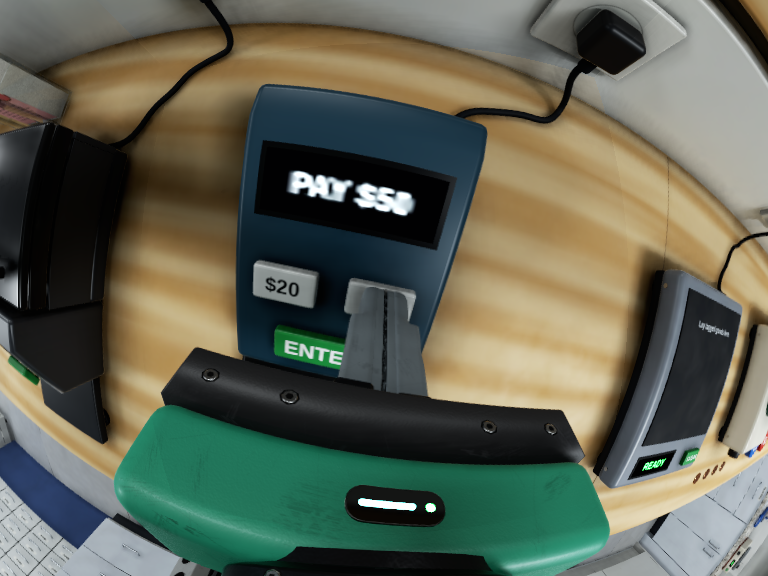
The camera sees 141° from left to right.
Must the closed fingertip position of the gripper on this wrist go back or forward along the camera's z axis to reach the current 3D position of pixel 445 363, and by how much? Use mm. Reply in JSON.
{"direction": "forward", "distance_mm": 65}

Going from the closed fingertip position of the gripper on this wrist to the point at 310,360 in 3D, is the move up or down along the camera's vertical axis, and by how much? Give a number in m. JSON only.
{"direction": "down", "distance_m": 0.034}

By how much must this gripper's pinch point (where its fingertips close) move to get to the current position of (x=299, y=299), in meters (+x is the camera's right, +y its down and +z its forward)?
(-0.044, -0.003, -0.003)

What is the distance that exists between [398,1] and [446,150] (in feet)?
0.491

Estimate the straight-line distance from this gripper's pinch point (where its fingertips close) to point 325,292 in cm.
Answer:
3.2

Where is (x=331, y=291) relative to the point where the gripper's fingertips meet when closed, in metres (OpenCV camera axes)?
(-0.028, -0.008, 0.003)

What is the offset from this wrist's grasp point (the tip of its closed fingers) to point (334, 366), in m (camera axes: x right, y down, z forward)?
(-0.029, 0.037, 0.016)

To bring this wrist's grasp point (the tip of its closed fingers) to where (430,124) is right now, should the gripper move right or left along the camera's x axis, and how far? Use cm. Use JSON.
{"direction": "right", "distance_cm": 2.3}

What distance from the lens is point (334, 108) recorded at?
0.129 metres

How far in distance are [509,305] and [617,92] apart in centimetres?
21.8

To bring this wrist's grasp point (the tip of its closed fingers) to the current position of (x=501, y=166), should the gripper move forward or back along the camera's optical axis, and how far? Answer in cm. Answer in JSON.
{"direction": "forward", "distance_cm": 5.5}

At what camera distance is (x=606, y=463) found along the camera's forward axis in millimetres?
229

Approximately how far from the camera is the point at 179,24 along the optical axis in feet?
0.581

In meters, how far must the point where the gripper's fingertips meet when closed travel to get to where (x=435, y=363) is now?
0.090

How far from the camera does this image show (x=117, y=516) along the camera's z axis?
1.108 meters

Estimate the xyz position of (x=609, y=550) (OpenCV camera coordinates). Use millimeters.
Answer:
(1823, 2122, 1387)

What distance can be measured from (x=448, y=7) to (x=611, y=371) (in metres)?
0.346

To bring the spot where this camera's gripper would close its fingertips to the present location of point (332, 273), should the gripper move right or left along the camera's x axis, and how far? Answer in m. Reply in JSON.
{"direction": "left", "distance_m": 0.026}

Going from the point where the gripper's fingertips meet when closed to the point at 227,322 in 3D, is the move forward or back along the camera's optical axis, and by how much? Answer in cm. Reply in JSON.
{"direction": "forward", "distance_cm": 5.4}

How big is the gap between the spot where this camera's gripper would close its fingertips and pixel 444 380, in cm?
10.3
